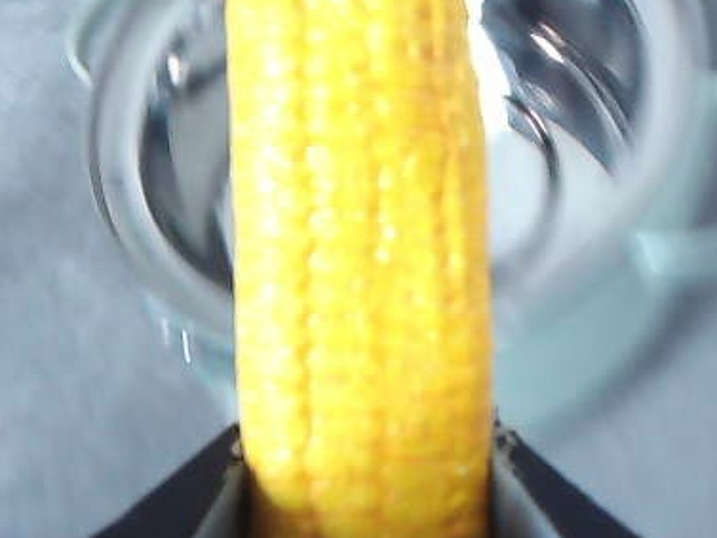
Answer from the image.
What is the depth value of pixel (158, 533)? In millimeters, please. Format: JSON
Answer: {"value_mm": 95}
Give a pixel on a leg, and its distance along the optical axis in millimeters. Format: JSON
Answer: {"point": null, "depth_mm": null}
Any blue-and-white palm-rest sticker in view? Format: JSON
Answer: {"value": false}
Locate the yellow corn with one point. Format: JSON
Answer: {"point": [360, 248]}
How far is pixel (303, 202) from me, looking through this camera? In millimeters, please. Format: JSON
Answer: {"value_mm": 106}
open pot visible? Format: JSON
Answer: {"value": true}
